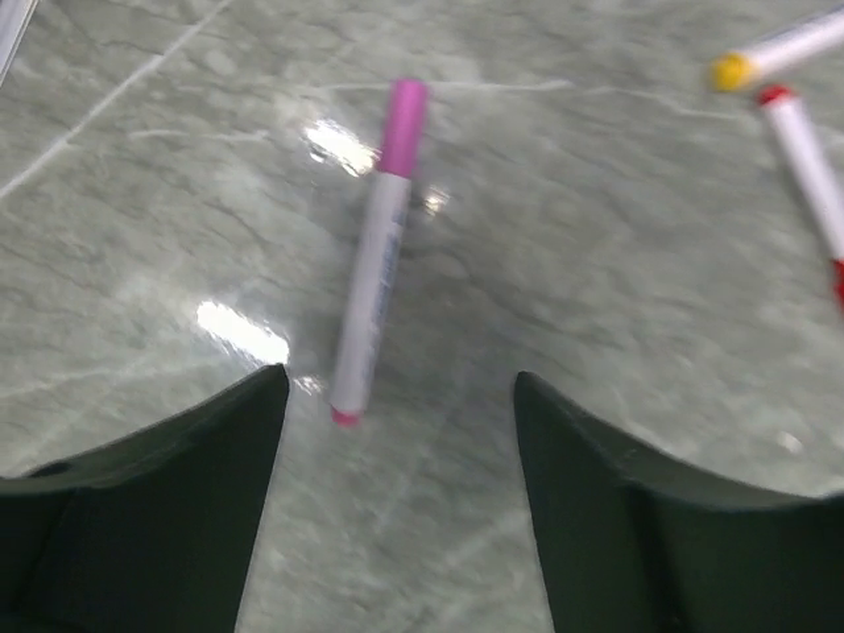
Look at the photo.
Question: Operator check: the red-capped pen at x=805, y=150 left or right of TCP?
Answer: Right

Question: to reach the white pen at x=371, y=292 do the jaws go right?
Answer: No

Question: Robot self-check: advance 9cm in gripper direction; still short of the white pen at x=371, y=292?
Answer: No

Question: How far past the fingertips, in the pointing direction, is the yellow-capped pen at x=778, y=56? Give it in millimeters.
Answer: 101mm

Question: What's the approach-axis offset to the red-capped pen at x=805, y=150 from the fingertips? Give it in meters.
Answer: 0.086m

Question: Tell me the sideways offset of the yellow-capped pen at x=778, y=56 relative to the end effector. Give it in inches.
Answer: Right by 5.0in

